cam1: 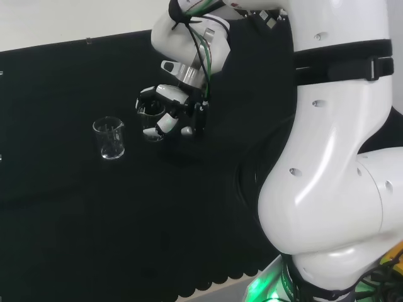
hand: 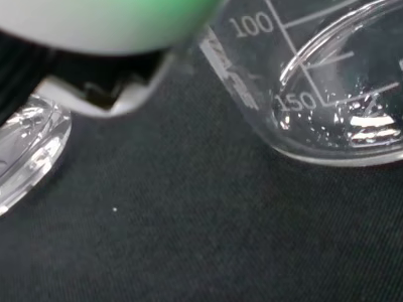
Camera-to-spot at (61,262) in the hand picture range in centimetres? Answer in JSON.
{"estimate_cm": 14.7}
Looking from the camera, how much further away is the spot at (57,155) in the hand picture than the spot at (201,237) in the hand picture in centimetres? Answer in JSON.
{"estimate_cm": 5.9}
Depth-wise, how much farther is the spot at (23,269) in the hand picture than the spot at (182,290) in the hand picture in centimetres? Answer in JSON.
{"estimate_cm": 3.2}
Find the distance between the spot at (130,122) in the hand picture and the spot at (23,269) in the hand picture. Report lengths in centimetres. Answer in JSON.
{"estimate_cm": 5.4}
